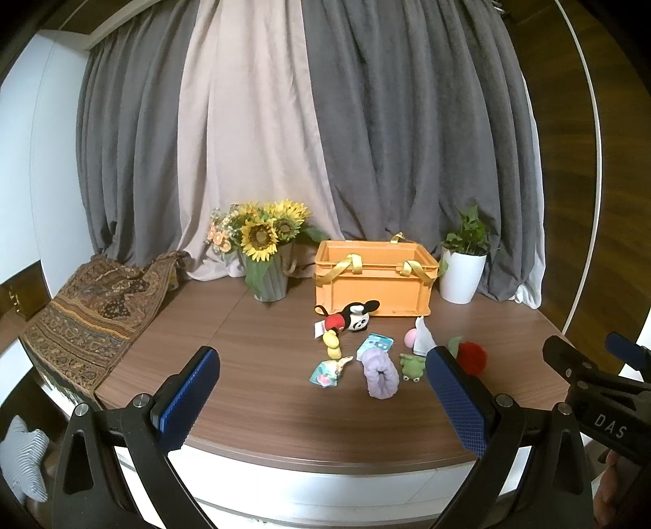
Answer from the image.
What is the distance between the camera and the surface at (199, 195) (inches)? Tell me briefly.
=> From the viewpoint of this photo, the surface at (199, 195) is 28.4 inches away.
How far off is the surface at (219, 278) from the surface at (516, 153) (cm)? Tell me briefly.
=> The surface at (219, 278) lies at a distance from the surface at (516, 153) of about 100.0 centimetres.
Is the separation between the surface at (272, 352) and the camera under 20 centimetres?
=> no
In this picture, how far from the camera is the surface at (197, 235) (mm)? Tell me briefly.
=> From where the picture was taken, the surface at (197, 235) is about 780 millimetres away.
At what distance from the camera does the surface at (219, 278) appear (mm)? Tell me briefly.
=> Along the camera's viewing axis, the surface at (219, 278) is 817 millimetres out.
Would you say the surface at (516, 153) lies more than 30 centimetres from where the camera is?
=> yes
